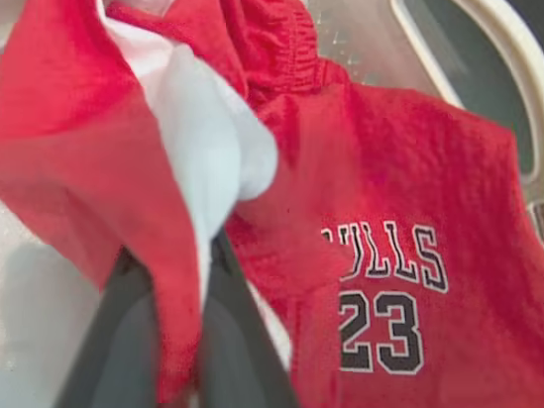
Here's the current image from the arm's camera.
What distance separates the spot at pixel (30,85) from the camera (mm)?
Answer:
around 144 mm
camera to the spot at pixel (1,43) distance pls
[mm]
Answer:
around 165 mm
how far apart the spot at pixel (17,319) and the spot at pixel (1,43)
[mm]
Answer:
around 132 mm
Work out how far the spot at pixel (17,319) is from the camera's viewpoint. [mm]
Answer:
around 217 mm
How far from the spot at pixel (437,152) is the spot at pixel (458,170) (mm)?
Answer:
around 11 mm
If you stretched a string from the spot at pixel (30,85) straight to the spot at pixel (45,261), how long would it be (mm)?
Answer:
around 107 mm
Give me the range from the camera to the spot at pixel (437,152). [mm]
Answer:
around 216 mm
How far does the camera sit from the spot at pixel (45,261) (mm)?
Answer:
around 221 mm
